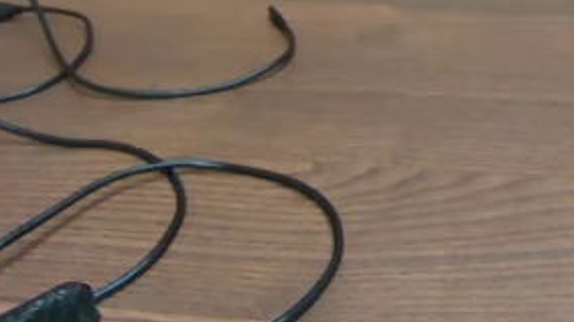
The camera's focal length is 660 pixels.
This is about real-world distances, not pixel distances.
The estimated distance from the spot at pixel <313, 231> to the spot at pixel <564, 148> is 17 cm.
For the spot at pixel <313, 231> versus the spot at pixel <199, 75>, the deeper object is the spot at pixel <199, 75>.
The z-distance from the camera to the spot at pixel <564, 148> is 40 cm.
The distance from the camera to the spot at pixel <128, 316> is 33 cm.
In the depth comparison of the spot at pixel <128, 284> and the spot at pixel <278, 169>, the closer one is the spot at pixel <128, 284>.
